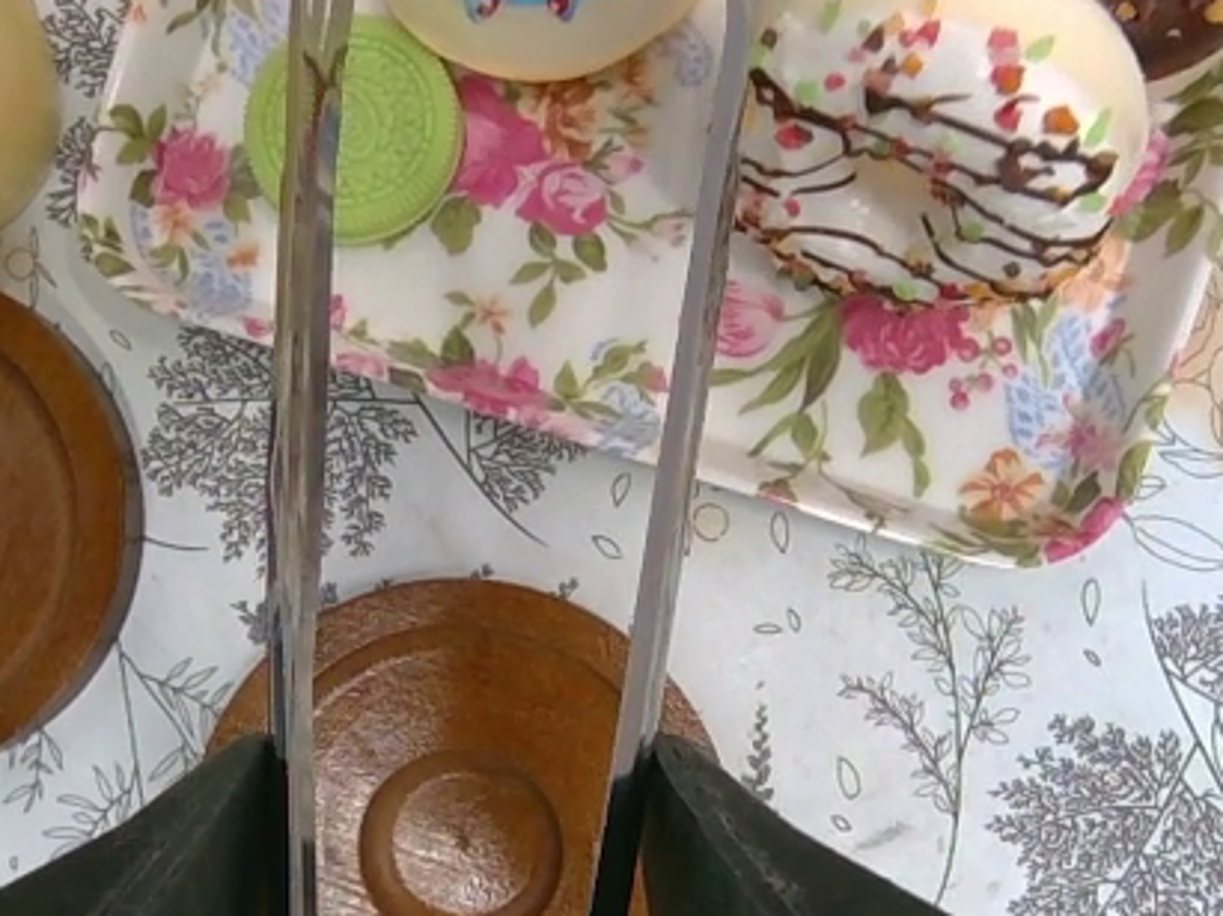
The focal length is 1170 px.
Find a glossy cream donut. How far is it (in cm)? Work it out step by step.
Location: (947, 114)
Edge pixels: (748, 114), (1147, 114)
Span in pixels = 1147 − 748 = 399 px
True span ≈ 5.8 cm
Distance from the camera = focal length × true span ÷ span in pixels = 1170 × 5.8 ÷ 399 = 17.0 cm
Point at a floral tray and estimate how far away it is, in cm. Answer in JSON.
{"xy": [986, 432], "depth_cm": 23.0}
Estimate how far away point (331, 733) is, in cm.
23.5
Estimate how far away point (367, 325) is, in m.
0.241
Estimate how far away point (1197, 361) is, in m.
0.229
